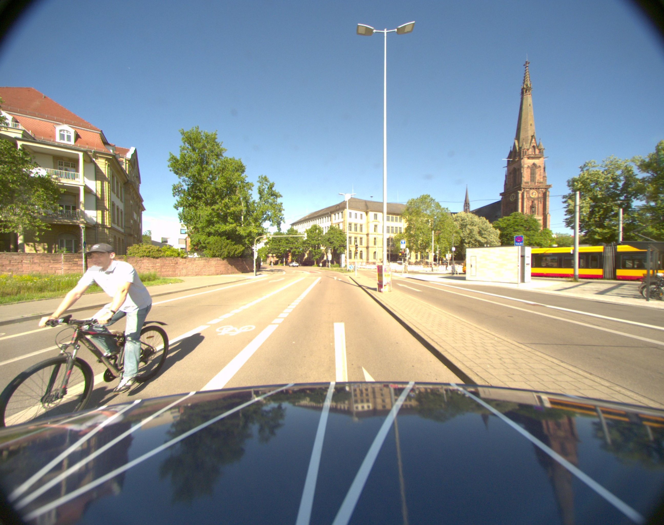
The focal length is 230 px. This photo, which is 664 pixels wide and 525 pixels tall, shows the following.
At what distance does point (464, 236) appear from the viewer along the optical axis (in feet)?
225

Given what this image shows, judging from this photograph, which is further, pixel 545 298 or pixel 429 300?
pixel 545 298

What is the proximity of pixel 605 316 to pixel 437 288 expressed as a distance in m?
8.01

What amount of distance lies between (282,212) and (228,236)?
10194 millimetres

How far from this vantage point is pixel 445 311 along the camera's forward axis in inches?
301

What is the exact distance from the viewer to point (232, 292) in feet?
46.9

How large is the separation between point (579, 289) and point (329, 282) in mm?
16949

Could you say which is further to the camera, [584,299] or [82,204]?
[82,204]

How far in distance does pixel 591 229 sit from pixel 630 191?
6.91 metres

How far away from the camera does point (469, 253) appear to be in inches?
783

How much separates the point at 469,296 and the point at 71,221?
3939 cm

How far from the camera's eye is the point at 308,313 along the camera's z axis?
780 centimetres

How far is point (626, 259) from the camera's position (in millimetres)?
20218

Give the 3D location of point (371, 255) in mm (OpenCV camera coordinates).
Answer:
(12945, -3343, 79909)

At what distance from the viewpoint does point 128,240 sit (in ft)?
130

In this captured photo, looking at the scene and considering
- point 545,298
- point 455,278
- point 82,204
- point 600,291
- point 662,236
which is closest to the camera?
point 545,298

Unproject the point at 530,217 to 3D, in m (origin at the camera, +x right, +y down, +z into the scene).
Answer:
(64.39, -15.59, 76.26)

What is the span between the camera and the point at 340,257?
78397mm

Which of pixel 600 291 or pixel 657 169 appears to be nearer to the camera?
pixel 600 291

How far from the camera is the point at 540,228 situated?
7738 centimetres

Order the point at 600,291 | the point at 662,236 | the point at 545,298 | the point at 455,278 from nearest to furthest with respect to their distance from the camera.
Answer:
the point at 545,298 → the point at 600,291 → the point at 455,278 → the point at 662,236

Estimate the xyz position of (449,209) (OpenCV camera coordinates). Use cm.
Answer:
(3176, -1506, 6377)

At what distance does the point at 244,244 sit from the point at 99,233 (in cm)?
1729
